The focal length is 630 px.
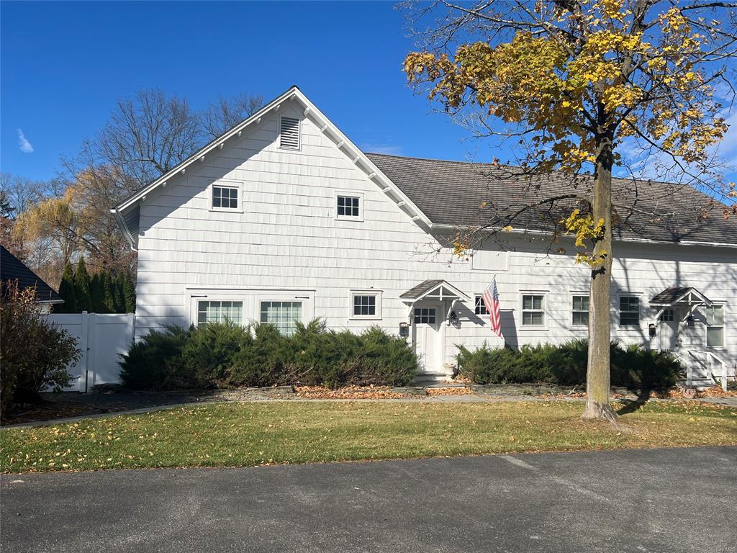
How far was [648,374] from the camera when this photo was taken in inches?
697

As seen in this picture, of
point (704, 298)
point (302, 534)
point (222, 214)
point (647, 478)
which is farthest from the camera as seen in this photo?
point (704, 298)

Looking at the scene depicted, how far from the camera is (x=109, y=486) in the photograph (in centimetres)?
698

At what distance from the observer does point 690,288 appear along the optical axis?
1970 cm

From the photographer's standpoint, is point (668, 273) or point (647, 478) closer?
point (647, 478)

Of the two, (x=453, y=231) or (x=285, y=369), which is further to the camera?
(x=453, y=231)

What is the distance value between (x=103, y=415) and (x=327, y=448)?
4948 millimetres

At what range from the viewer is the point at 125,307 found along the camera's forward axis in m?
30.3

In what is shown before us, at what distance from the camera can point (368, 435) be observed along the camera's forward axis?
10156 mm

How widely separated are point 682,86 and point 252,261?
1056 cm

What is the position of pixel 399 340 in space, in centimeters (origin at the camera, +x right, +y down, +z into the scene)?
(82, 167, 1666)

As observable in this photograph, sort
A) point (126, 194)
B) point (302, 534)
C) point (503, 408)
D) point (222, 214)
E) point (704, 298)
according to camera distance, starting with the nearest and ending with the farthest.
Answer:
1. point (302, 534)
2. point (503, 408)
3. point (222, 214)
4. point (704, 298)
5. point (126, 194)

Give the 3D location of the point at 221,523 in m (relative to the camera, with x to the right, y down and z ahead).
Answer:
(-1.36, 2.27, 5.85)

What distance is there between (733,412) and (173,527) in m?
13.4

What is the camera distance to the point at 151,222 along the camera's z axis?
51.5ft

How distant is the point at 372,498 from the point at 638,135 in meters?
8.72

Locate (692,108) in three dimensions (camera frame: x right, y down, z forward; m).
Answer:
(5.80, -3.01, 11.36)

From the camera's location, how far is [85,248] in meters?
38.5

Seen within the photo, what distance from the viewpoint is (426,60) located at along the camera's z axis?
1205 centimetres

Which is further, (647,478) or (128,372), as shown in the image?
(128,372)

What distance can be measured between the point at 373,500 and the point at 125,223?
12240 mm

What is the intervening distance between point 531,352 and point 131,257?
27803mm

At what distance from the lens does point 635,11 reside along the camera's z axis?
11.4m
